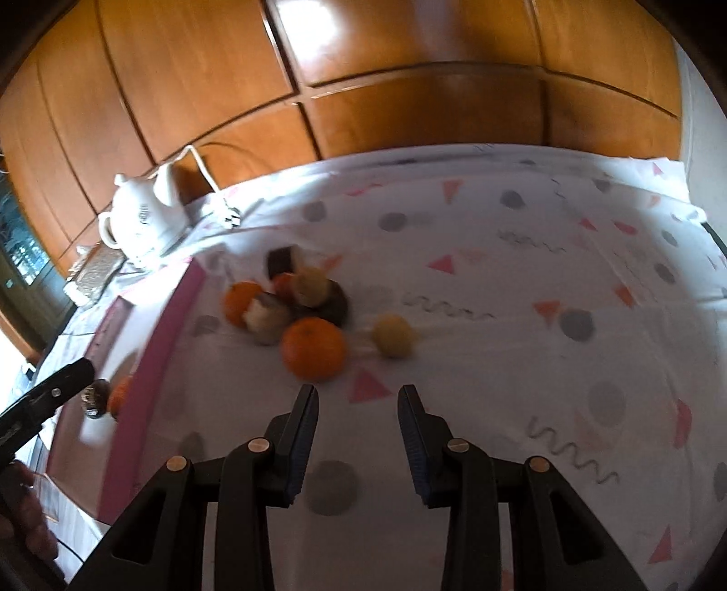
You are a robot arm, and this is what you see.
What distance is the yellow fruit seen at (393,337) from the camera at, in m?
The depth is 0.167 m.

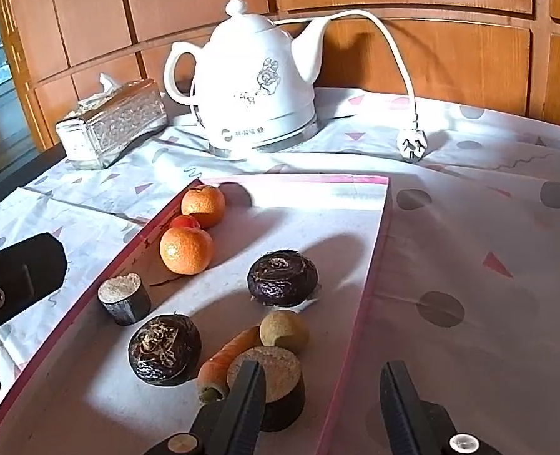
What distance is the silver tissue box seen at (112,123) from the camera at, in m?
The depth is 0.572 m.

